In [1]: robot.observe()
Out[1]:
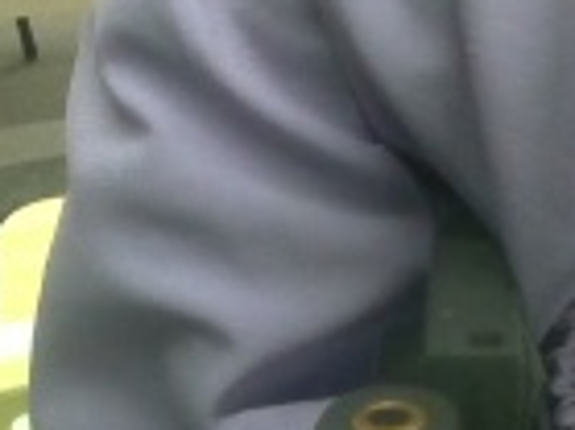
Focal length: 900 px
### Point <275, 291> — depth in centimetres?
Around 9.9 cm.

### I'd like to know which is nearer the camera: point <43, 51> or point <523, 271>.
Point <523, 271>.

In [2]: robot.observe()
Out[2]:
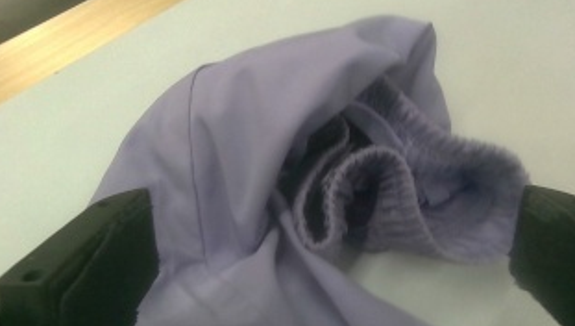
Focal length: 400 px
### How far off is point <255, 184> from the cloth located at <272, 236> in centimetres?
Around 1.8 cm.

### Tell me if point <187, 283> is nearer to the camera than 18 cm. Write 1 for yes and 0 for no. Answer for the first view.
1

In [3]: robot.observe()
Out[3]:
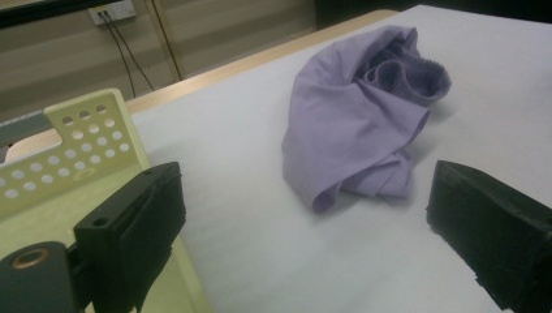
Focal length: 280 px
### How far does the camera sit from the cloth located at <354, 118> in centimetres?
Around 26.1 cm.

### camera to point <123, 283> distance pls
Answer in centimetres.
Around 6.3 cm.

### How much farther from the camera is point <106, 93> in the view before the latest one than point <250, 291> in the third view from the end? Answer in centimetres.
14.9 cm.

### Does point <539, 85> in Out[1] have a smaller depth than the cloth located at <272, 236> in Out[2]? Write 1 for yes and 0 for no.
1

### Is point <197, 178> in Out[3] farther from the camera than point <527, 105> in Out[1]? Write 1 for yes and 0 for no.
1

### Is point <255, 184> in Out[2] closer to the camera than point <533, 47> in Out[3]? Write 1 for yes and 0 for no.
1

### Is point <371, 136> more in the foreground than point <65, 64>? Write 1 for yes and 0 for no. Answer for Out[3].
1

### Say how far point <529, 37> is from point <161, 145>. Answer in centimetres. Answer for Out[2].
Around 24.4 cm.

